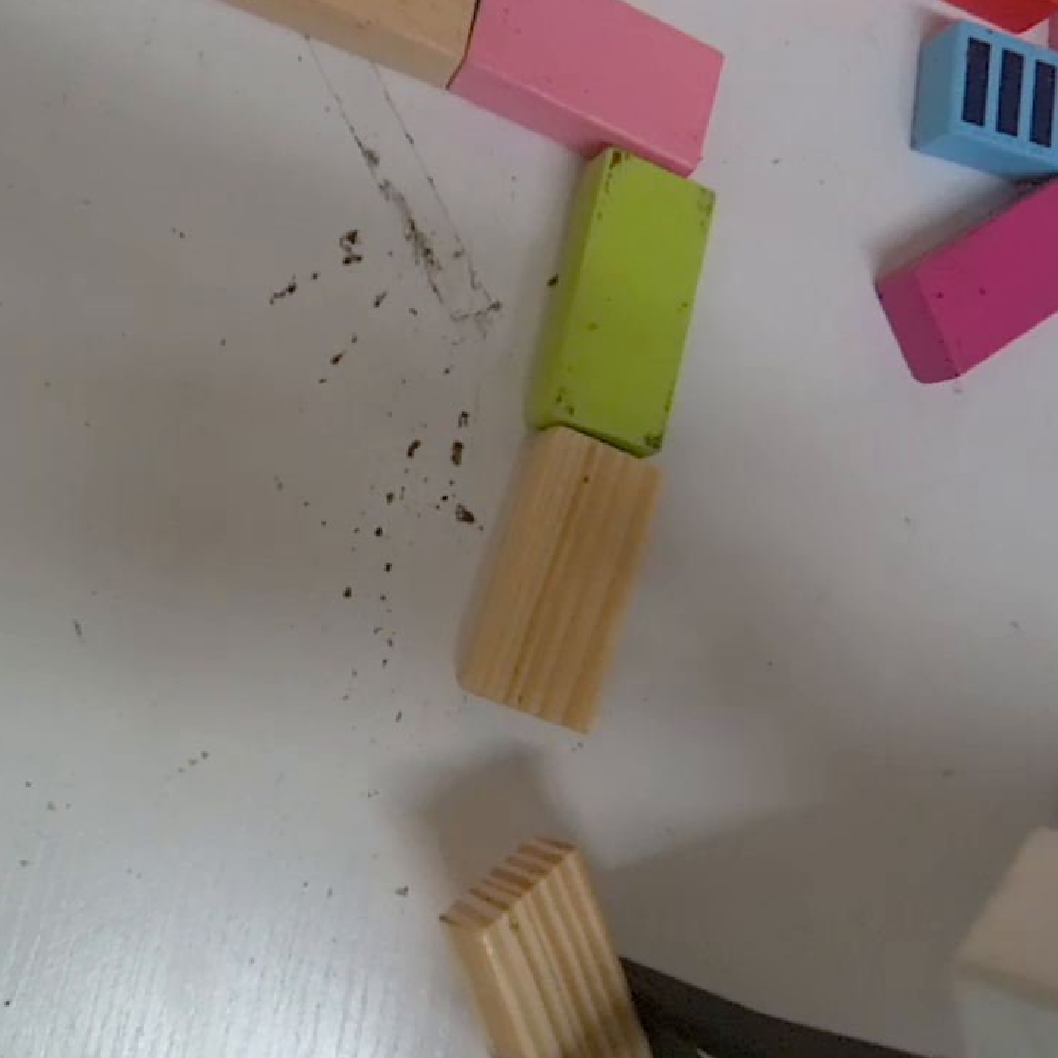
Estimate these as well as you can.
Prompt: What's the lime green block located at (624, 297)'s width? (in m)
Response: Roughly 0.033 m.

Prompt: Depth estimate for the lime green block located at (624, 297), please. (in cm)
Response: Roughly 22.1 cm.

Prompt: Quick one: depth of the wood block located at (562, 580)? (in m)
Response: Roughly 0.216 m.

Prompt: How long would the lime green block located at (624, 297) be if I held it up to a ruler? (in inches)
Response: Roughly 2.4 in.

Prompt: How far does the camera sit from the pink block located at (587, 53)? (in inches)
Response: Roughly 8.7 in.

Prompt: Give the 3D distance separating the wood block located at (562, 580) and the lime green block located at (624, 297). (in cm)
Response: Roughly 6.1 cm.

